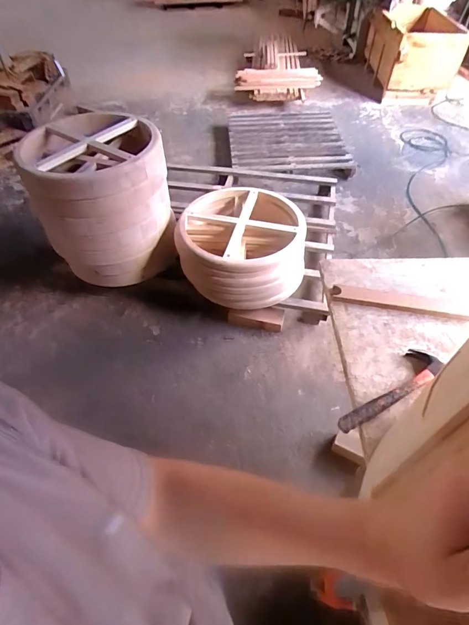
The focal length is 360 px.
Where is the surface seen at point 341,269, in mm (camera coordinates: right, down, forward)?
(291, -117, 992)

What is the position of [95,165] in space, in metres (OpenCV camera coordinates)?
(-0.571, -0.605, 1.498)

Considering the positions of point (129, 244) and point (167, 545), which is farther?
point (129, 244)

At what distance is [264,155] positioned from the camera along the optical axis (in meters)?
2.59

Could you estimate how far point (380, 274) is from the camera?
3.265ft

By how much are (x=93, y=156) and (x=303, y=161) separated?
1.63 meters

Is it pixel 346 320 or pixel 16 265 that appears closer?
pixel 346 320

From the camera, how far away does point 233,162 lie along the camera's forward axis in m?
2.56

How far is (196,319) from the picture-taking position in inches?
70.97

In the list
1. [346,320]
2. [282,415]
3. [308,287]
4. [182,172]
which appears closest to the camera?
[346,320]

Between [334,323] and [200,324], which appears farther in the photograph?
[200,324]

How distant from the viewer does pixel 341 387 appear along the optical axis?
1.59 m

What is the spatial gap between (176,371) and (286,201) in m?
0.98

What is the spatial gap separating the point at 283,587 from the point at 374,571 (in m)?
1.18

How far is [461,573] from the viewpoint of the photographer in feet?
0.67

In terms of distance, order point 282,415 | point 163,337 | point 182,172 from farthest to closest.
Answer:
point 182,172 → point 163,337 → point 282,415

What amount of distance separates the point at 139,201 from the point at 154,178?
13.4 cm

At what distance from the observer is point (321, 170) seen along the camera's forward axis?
264.1cm

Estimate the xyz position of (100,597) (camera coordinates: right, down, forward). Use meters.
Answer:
(-0.097, 0.207, 0.265)

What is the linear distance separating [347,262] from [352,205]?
1.71m

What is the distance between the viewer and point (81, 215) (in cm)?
138.5

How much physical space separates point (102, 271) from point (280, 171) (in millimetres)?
1494

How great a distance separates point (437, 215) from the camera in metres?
2.29
